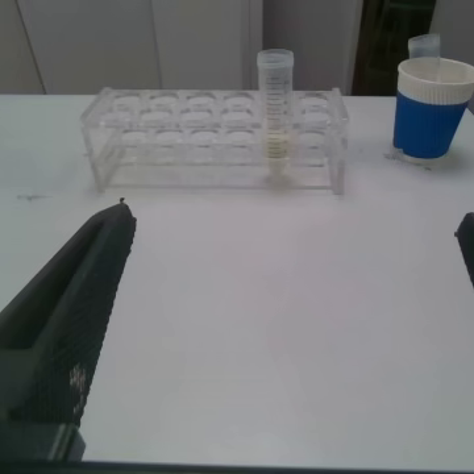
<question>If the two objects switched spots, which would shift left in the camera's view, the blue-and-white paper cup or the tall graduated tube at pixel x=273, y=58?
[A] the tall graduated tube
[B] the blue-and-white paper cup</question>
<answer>B</answer>
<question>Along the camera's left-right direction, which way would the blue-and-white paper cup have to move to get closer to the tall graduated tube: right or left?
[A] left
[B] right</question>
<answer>A</answer>
